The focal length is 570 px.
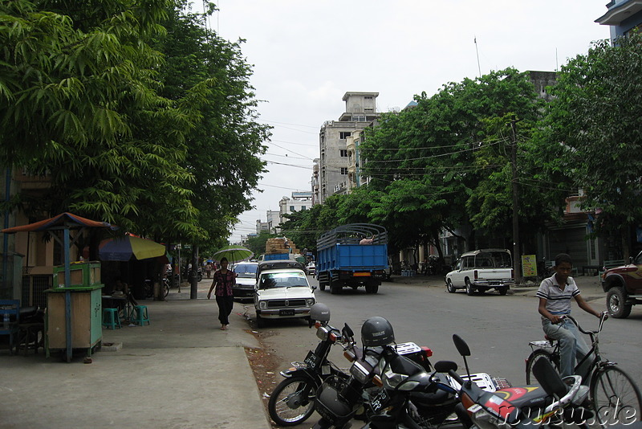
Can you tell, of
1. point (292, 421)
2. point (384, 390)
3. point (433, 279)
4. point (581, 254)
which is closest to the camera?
point (384, 390)

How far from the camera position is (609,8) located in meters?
26.9

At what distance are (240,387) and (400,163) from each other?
32.3 metres

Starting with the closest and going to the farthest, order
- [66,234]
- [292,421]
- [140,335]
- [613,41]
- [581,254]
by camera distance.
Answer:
[292,421], [66,234], [140,335], [613,41], [581,254]

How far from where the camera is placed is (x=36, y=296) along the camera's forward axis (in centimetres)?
1688

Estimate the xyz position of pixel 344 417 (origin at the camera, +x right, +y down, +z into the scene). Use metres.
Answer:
(0.21, 1.80, 5.09)

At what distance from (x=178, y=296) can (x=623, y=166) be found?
2173cm

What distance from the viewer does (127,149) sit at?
12047mm

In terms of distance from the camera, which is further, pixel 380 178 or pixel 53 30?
pixel 380 178

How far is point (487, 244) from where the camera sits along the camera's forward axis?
42.0m

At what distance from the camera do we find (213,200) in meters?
19.3

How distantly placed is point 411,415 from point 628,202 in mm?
19853

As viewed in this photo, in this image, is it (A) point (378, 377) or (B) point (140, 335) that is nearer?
(A) point (378, 377)

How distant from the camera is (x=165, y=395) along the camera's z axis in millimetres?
7195

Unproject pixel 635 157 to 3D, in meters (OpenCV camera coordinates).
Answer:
(10.94, -1.99, 19.91)

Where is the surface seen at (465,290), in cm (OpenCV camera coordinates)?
(743, 389, 2938)

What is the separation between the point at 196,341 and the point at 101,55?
803 centimetres

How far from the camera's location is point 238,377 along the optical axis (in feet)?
27.6

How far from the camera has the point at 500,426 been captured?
3799mm

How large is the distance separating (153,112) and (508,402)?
10845 millimetres

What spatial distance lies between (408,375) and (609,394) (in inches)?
96.7

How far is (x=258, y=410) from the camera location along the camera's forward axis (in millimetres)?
6582

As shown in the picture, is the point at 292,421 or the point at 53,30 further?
the point at 292,421
